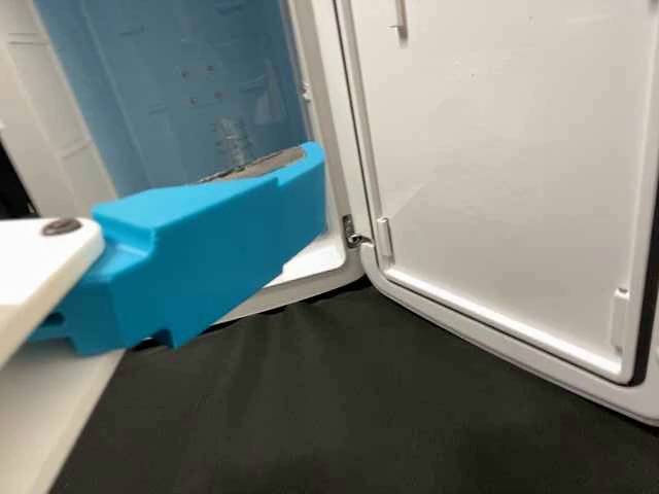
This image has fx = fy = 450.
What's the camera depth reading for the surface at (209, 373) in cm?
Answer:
About 38.1 cm.
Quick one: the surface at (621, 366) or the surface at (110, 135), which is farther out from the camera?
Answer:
The surface at (110, 135).
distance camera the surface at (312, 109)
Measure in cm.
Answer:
About 38.2 cm.
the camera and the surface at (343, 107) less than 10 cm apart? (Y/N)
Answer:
N.
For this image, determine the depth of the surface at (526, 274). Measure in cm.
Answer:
About 27.8 cm.
